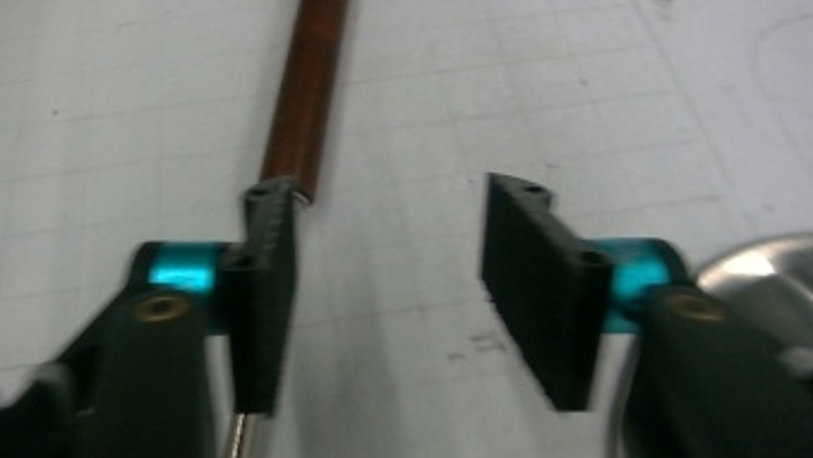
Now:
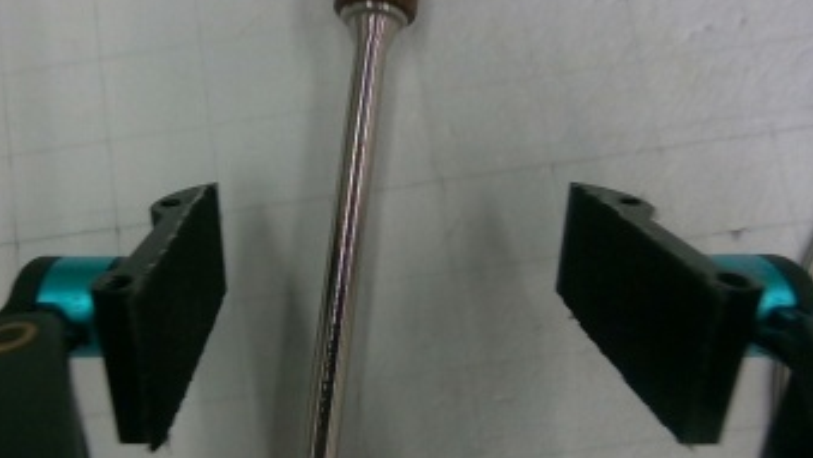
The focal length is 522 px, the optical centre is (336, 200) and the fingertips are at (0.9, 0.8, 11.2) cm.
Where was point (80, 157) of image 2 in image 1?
[53, 301]
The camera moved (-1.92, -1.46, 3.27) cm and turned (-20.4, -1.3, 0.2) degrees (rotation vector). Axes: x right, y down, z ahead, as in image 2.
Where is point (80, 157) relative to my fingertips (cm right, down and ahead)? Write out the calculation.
In image 1: (53, 301)
Lens distortion: small
Without the rotation = (53, 301) rotated by (20.4, 1.3, -0.2) degrees = (70, 114)
Shift in y = 114 - 157 = -43 px
Pixels from centre = 114 - 200 = -86 px
Depth = (focal length * move down - pixels from centre * move ahead) / shift = (522 * (-1.46) - (-86) * 3.27) / (-43) = (-762.12 - (-281.22)) / (-43) = -480.9 / (-43) = 11.2 cm
Right of the camera = (x - centre x) * depth / focal length = (80 - 336) * 11.2 / 522 = -5.5 cm
Down from the camera = (y - centre y) * depth / focal length = (157 - 200) * 11.2 / 522 = -0.9 cm
From the fingertips = (right, down, depth) - fingertips = (-5.5, -0.9, 11.2) - (0.9, 0.8, 11.2) = (-6.4, -1.7, 0.0) cm
If I closed now, would that point be between the fingertips? no
